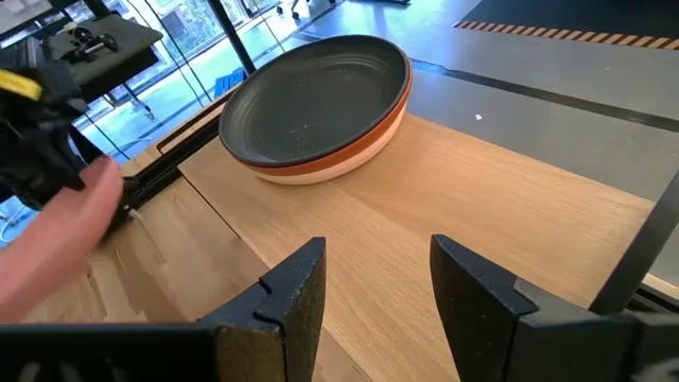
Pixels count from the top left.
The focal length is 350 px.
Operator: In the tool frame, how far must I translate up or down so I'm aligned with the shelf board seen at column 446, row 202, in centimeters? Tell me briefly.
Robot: Go 4 centimeters down.
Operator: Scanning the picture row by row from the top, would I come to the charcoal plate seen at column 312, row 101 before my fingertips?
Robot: Yes.
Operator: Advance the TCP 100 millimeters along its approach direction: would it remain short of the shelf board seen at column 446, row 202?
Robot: Yes.
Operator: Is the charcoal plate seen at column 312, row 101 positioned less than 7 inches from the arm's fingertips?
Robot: No.
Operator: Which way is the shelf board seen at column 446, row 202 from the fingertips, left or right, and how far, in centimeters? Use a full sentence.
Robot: The arm's lateral step to align the jaws with the shelf board seen at column 446, row 202 is 7 centimeters right.
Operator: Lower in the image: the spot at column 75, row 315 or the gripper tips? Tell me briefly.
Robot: In the image, the spot at column 75, row 315 appears lower than the gripper tips.
